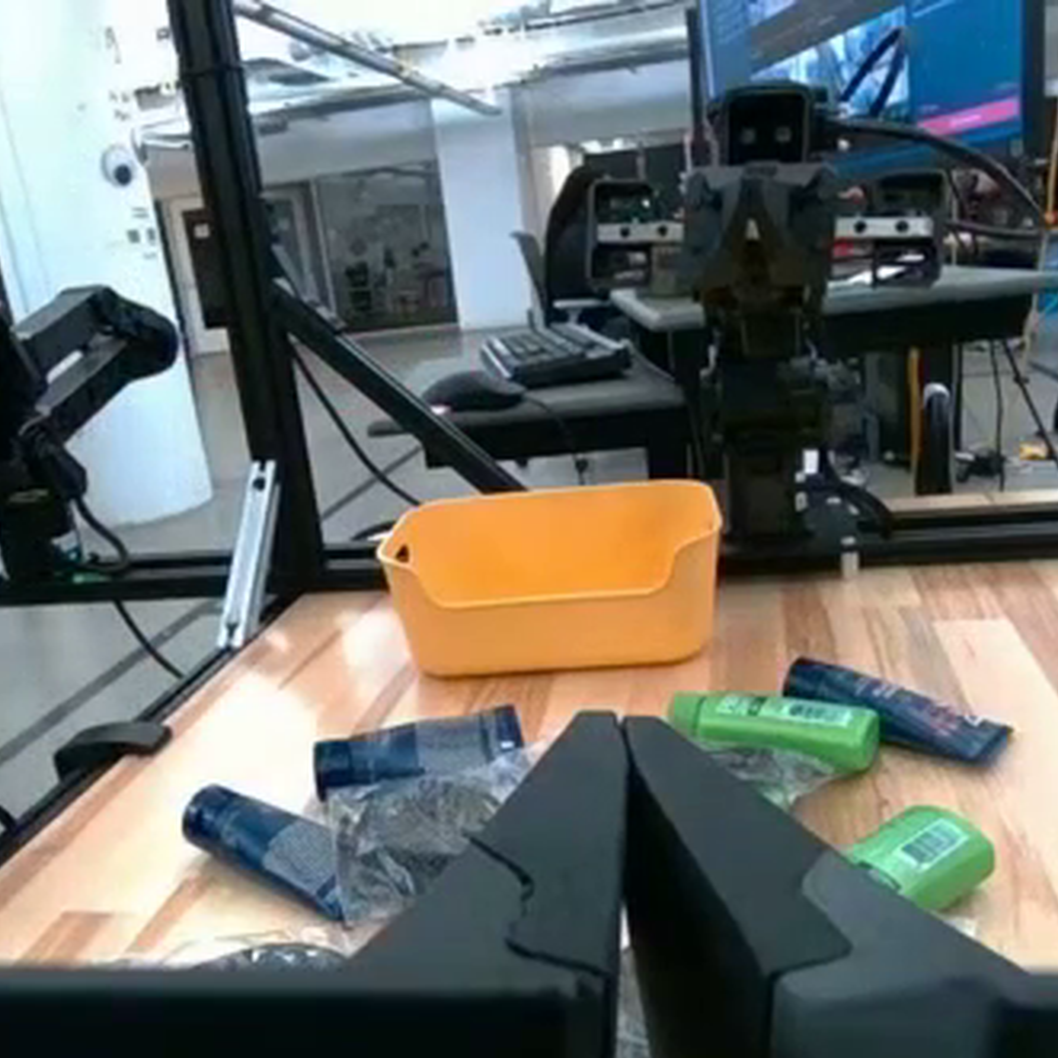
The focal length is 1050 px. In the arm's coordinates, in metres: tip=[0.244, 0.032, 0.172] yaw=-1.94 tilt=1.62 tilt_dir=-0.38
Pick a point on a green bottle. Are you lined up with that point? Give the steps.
Green bottle: pixel (829, 733)
Going straight down, the gripper lands: below the image
Error right in the image ≈ 0.107 m
Error up in the image ≈ 0.330 m
Image right, in the arm's axes = (cos(yaw), sin(yaw)) = (cos(-1.94), sin(-1.94)) = (-0.361, -0.933)
Image up, in the arm's axes = (-sin(yaw), cos(yaw)) = (0.933, -0.361)
Move = error right × image right + error up × image up = 0.107 × (-0.361, -0.933) + 0.330 × (0.933, -0.361) = (0.269, -0.219) m
New position = tip + move = (0.244, 0.032) + (0.269, -0.219) = (0.513, -0.187) m
Distance to move = √(0.269² + (-0.219)²) = 0.347 m
Lined up (within 0.02 m)? 0.347 ≥ 0.02, so no
